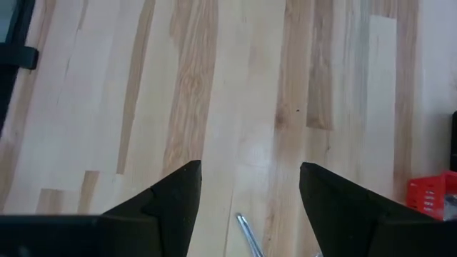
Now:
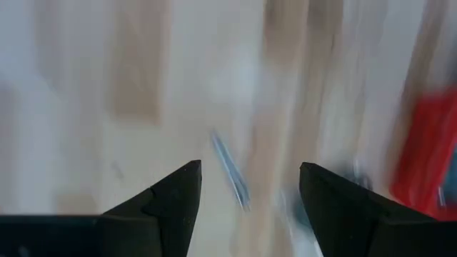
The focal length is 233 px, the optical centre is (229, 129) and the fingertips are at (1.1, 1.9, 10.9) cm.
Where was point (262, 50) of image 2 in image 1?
[274, 147]
